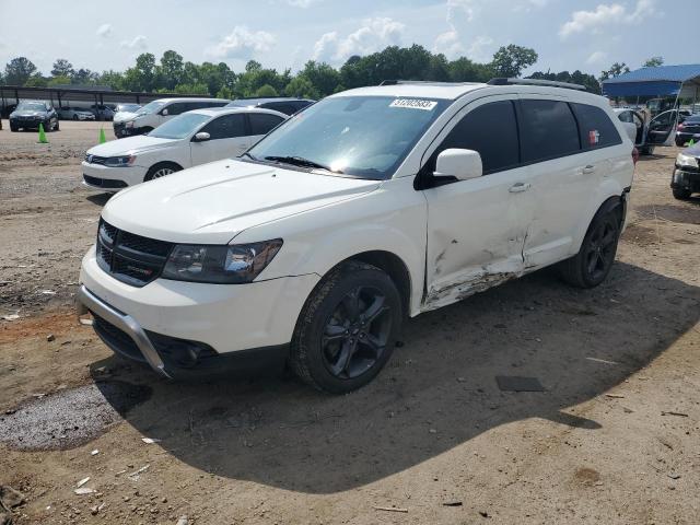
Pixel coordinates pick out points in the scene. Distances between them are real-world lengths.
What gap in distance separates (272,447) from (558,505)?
4.84 feet

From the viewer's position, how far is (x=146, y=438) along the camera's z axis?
132 inches

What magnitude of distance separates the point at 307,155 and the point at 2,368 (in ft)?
8.35

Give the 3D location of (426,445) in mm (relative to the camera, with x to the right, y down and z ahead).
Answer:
(419, 1011, 3346)

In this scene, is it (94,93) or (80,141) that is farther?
(94,93)

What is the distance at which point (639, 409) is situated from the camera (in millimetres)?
3805

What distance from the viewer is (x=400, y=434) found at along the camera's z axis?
11.3 ft

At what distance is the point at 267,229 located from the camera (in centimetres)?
330

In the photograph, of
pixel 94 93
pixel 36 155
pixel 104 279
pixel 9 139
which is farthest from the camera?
pixel 94 93

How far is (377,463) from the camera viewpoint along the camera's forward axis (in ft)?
10.4

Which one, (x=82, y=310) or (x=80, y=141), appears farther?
(x=80, y=141)

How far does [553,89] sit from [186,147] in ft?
21.8

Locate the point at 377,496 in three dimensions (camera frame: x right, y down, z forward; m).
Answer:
(0.13, 1.12, 2.92)

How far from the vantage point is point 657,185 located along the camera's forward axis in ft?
44.2

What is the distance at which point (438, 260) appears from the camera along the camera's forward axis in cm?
422

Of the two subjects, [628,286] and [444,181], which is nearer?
[444,181]

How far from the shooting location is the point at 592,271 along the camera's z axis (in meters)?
5.96

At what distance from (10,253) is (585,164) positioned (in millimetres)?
6061

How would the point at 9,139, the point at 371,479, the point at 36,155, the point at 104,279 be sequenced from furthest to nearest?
the point at 9,139
the point at 36,155
the point at 104,279
the point at 371,479

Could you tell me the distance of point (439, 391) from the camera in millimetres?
3955

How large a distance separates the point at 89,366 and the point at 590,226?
14.7 ft

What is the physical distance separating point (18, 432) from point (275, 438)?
144cm

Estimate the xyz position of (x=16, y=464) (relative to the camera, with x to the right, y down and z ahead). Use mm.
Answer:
(-1714, 1038, 3121)
